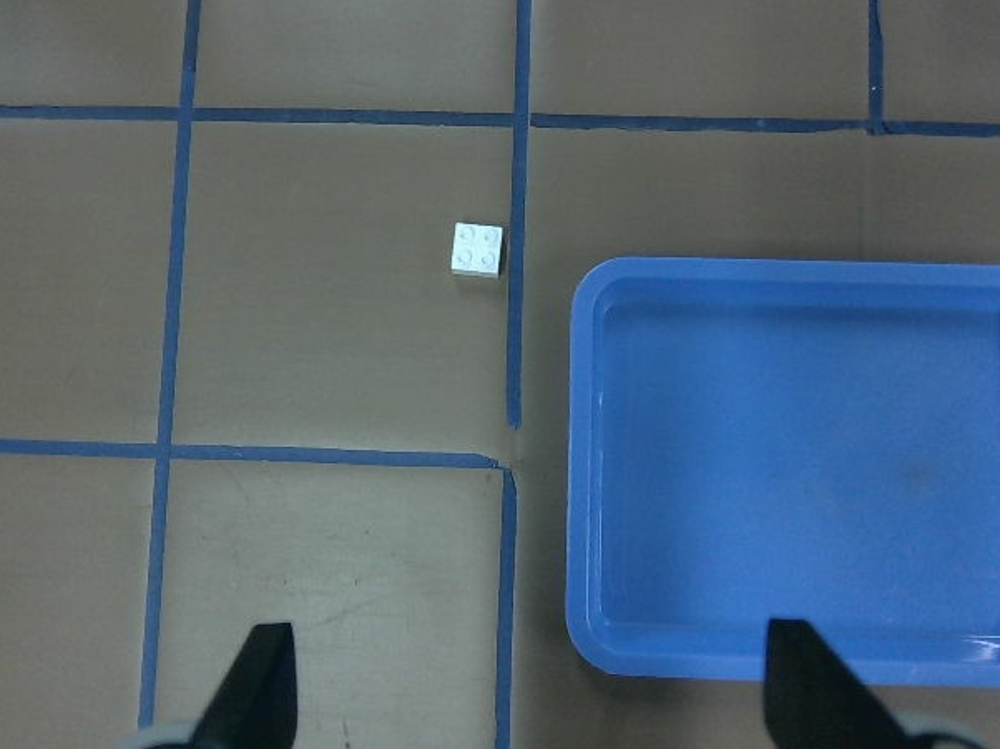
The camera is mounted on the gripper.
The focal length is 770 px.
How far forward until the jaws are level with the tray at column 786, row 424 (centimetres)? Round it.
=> About 36 centimetres.
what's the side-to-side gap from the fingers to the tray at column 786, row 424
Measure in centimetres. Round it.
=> 20 centimetres to the right.
